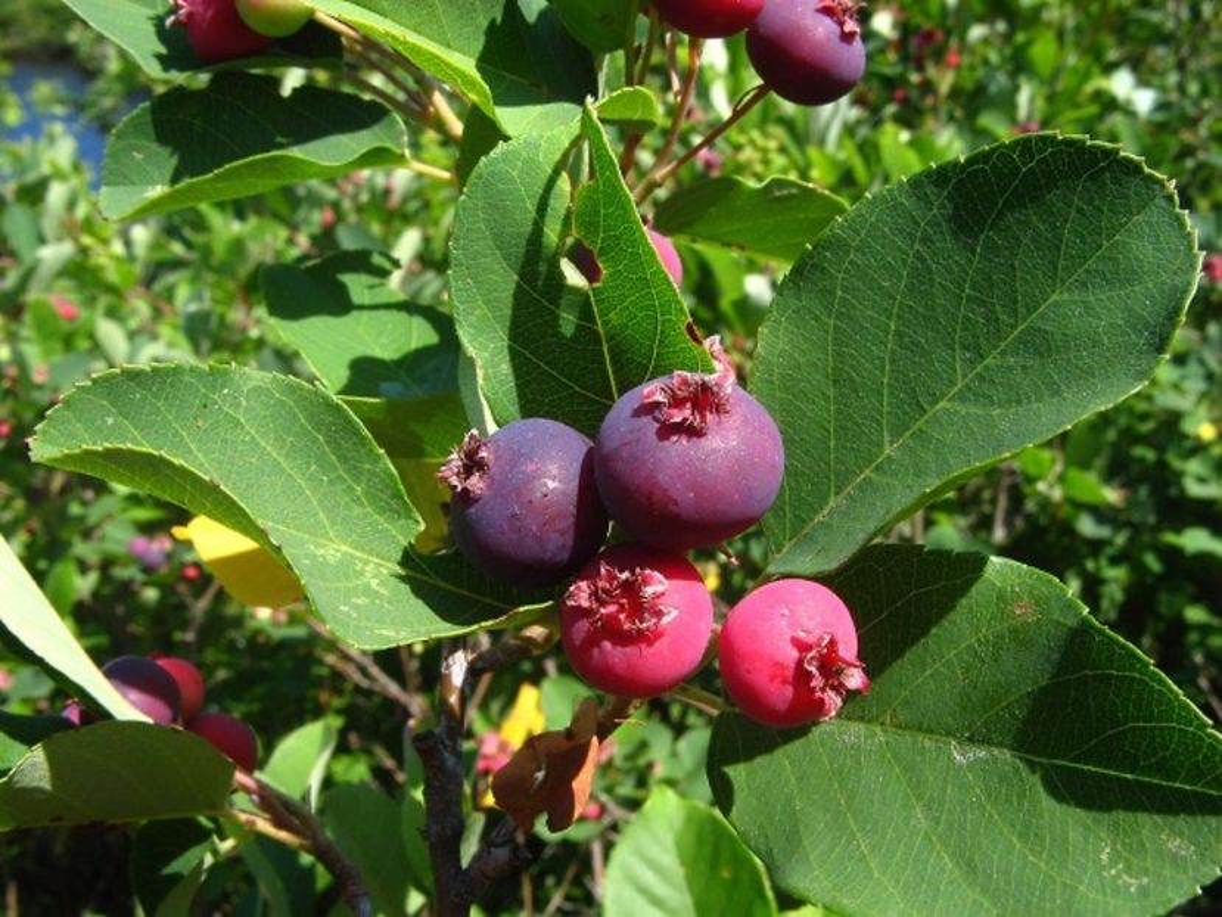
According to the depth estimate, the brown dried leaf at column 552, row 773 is 12.3 cm from the camera.
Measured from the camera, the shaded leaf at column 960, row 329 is 11.7 cm away.
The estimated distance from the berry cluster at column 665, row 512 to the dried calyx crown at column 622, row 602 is 0.7 cm.
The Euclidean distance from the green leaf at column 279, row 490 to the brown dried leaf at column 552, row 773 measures 2.7 cm.
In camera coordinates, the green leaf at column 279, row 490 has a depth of 11.9 cm.
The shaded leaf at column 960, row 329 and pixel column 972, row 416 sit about 0.6 cm from each other.
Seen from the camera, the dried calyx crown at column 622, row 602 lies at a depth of 11.1 cm.
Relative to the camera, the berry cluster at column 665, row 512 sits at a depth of 10.9 cm.
